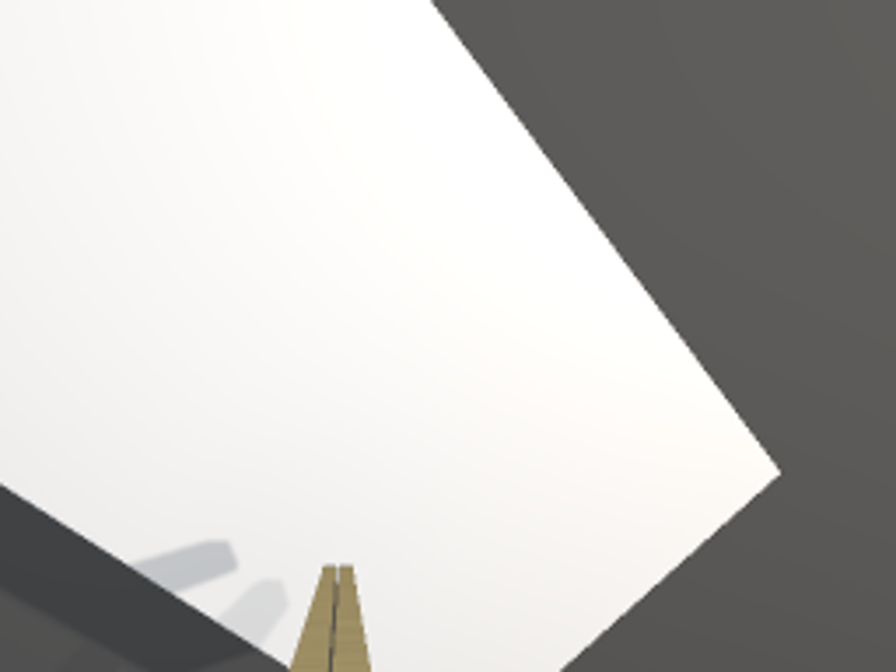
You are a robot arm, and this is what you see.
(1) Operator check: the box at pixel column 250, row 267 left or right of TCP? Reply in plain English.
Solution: The box at pixel column 250, row 267 is positioned to the gripper's left.
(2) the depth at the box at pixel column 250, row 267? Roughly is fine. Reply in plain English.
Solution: The estimated depth of the box at pixel column 250, row 267 from the camera is 143 millimeters.
